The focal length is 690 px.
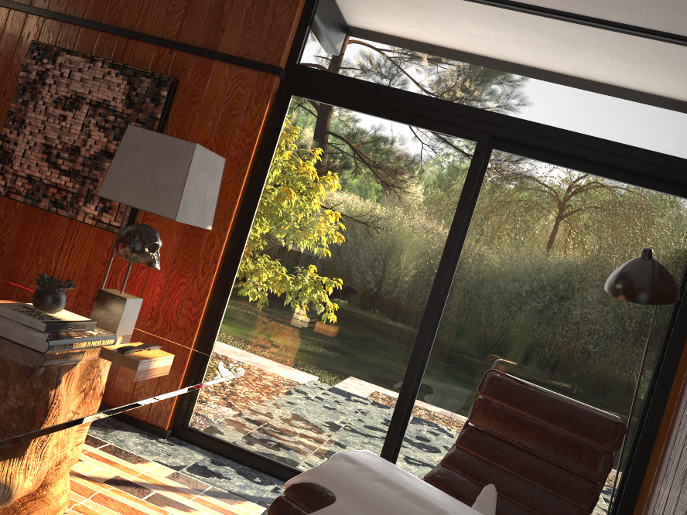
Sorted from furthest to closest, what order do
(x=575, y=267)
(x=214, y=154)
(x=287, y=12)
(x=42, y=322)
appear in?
1. (x=287, y=12)
2. (x=575, y=267)
3. (x=214, y=154)
4. (x=42, y=322)

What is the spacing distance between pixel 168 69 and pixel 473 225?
5.87 feet

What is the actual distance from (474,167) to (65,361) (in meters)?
2.13

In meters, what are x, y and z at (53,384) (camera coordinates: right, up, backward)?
(-0.71, -0.31, -1.67)

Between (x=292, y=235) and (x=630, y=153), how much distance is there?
1653mm

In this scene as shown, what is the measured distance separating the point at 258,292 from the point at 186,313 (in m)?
0.38

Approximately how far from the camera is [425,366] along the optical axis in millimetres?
3357

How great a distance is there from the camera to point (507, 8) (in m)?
3.34

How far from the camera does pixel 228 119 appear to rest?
11.5ft

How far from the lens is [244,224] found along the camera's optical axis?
3.54 meters

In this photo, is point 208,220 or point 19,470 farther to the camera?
point 208,220

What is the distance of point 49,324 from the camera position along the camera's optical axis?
198 cm

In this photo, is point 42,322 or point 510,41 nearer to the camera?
point 42,322

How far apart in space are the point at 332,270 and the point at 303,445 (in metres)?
0.88

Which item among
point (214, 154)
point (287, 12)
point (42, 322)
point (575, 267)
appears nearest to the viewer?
point (42, 322)

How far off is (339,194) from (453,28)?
100 cm

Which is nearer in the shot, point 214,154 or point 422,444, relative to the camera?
point 214,154

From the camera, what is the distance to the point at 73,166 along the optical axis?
3.61m

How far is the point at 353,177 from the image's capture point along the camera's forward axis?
3447 millimetres

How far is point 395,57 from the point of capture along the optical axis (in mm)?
3442

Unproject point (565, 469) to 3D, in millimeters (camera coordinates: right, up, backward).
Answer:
(815, -781, -2559)

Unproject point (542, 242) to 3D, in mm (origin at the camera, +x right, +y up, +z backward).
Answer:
(948, 72, -3287)

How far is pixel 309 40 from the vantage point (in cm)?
354
